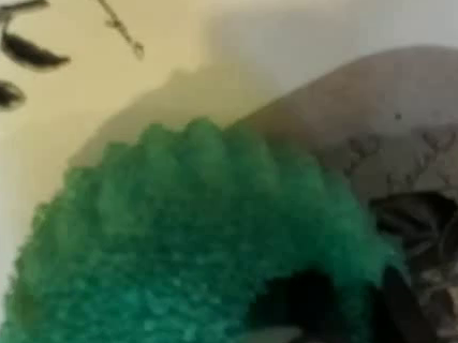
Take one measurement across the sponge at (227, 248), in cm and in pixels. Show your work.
Actual size ≈ 7.5 cm
Edge pixels: (4, 310), (365, 211)
Size in pixels = √((365 - 4)² + (310 - 211)²) = 374 px
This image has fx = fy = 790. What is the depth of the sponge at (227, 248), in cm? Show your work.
Distance from the camera = focal length · actual size / size in pixels = 790 · 7.5 / 374 = 15.8 cm
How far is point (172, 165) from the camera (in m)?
0.156
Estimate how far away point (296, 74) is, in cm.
17.7
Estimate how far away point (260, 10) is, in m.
0.172
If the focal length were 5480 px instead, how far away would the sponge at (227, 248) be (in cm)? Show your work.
Distance from the camera = focal length · actual size / size in pixels = 5480 · 7.5 / 374 = 109.9 cm
